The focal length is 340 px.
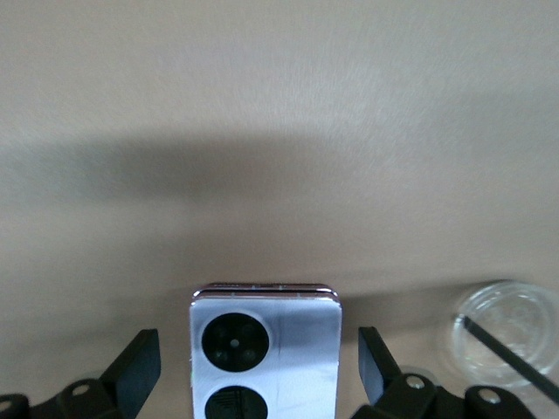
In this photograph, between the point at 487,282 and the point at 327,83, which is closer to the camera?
the point at 327,83

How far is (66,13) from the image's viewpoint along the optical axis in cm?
14.6

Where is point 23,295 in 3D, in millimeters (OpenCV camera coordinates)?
(-132, 43, 171)

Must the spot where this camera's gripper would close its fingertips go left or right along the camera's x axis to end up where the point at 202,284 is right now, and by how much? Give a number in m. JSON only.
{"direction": "left", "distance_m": 0.030}

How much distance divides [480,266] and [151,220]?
6.75 inches

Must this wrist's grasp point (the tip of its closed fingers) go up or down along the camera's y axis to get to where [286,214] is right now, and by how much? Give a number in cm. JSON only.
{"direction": "up", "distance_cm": 5.8}

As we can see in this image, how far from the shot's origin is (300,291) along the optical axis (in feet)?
0.559

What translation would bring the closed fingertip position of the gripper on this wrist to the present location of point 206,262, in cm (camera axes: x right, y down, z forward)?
(-2.7, -3.4, 0.8)

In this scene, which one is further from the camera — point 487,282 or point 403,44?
point 487,282

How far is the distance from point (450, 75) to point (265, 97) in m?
0.087

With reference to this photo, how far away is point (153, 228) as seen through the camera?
0.548 ft

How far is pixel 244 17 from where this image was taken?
149 mm

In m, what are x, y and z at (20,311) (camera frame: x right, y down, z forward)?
(-0.135, 0.052, 0.173)

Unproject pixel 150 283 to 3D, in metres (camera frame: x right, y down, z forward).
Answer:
(-0.067, 0.037, 0.173)

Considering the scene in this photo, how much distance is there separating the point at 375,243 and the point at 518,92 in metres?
0.099

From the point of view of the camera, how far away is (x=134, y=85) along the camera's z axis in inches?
6.04

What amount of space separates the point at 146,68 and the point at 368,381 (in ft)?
0.539

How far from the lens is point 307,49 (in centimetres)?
15.3

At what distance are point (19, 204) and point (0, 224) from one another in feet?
0.047

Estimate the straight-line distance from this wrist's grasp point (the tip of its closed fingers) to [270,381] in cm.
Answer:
2.8

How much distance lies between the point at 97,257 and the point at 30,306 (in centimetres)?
4.5

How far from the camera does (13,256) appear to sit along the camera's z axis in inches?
6.58

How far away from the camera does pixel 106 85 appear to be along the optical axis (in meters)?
0.153

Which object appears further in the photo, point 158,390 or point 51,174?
point 158,390

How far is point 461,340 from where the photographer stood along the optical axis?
184mm
